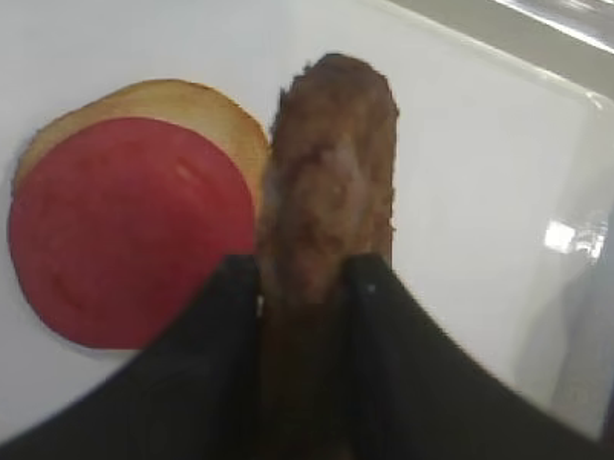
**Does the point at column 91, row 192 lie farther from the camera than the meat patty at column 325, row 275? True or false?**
true

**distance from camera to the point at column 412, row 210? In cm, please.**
about 30.2 centimetres

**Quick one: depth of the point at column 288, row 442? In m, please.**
about 0.115 metres

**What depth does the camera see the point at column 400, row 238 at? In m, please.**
about 0.301 metres

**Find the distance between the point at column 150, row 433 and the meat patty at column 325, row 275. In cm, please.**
about 4.6 centimetres

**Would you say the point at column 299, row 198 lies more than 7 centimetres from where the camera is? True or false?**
true

